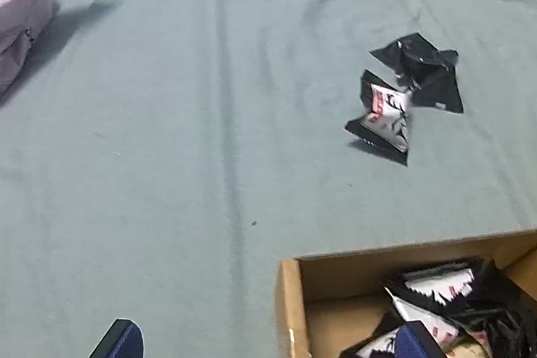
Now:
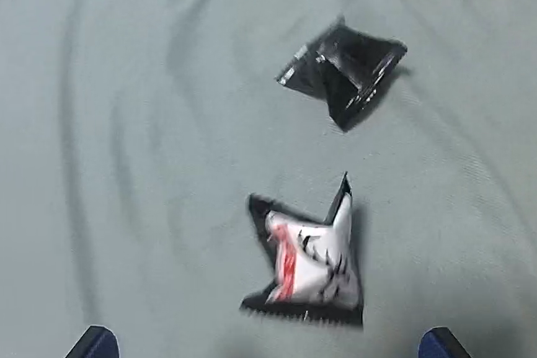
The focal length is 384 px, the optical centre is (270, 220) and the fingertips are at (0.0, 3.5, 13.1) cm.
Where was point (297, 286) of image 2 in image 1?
[383, 113]
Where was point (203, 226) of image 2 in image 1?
[317, 98]
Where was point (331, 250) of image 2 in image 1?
[402, 103]
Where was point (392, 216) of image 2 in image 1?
[427, 120]
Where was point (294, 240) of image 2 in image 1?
[383, 96]
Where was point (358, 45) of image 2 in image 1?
[424, 47]
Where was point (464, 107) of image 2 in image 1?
[471, 88]
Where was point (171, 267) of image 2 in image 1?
[292, 114]
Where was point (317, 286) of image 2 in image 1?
[393, 118]
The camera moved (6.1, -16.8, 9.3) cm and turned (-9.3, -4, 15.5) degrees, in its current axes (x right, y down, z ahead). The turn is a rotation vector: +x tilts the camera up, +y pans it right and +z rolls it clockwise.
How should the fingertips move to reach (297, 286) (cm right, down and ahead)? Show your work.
Same point in image 1: (383, 113)
Lens distortion: small
Corrected for the turn = (383, 113) rotated by (9.3, 4, -15.5) degrees = (377, 6)
Parallax in y = 6 - 286 = -280 px
Pixels from centre = 6 - 220 = -214 px
Depth = (focal length · move down - pixels from centre · move ahead) / parallax = (384 · (-16.8) - (-214) · 9.3) / (-280) = (-6451.2 - (-1990.2)) / (-280) = -4461 / (-280) = 15.9 cm
Right of the camera = (x - centre x) · depth / focal length = (297 - 270) · 15.9 / 384 = 1.1 cm
Down from the camera = (y - centre y) · depth / focal length = (286 - 220) · 15.9 / 384 = 2.7 cm
From the fingertips = (right, down, depth) - fingertips = (1.1, 2.7, 15.9) - (0.0, 3.5, 13.1) = (1.1, -0.8, 2.8) cm
Between the fingers? no
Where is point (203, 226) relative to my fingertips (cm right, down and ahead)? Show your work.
Same point in image 1: (317, 98)
Lens distortion: small
Corrected for the turn = (317, 98) rotated by (9.3, 4, -15.5) degrees = (302, 11)
Parallax in y = 11 - 226 = -215 px
Pixels from centre = 11 - 220 = -209 px
Depth = (focal length · move down - pixels from centre · move ahead) / parallax = (384 · (-16.8) - (-209) · 9.3) / (-215) = (-6451.2 - (-1943.7)) / (-215) = -4507.5 / (-215) = 21.0 cm
Right of the camera = (x - centre x) · depth / focal length = (203 - 270) · 21.0 / 384 = -3.7 cm
Down from the camera = (y - centre y) · depth / focal length = (226 - 220) · 21.0 / 384 = 0.3 cm
From the fingertips = (right, down, depth) - fingertips = (-3.7, 0.3, 21.0) - (0.0, 3.5, 13.1) = (-3.7, -3.2, 7.9) cm
Between the fingers? no
